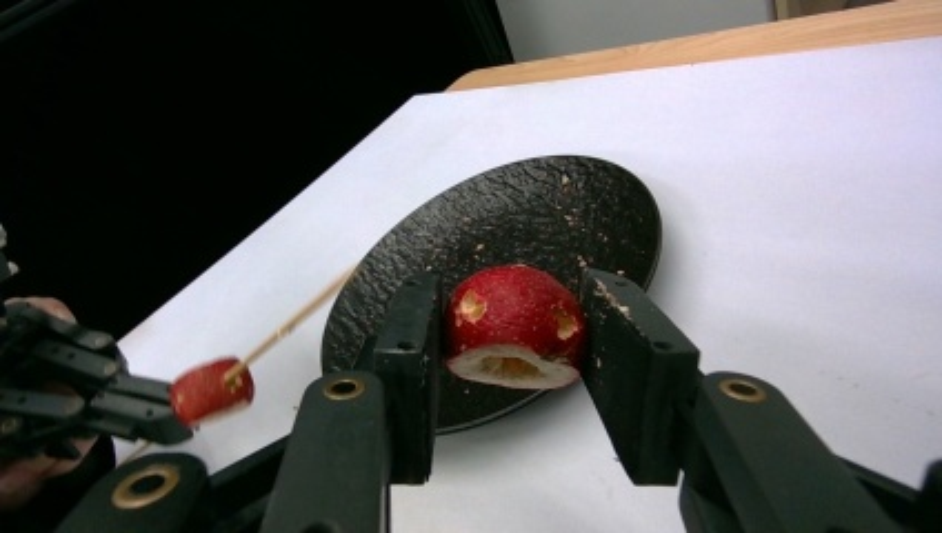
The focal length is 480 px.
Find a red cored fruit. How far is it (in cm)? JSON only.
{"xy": [514, 312], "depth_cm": 9.0}
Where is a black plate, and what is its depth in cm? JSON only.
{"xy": [558, 214], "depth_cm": 29.3}
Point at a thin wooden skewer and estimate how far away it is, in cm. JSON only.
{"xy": [298, 316], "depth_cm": 38.8}
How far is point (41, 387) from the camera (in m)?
0.241
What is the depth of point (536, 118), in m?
0.436
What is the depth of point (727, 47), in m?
0.403
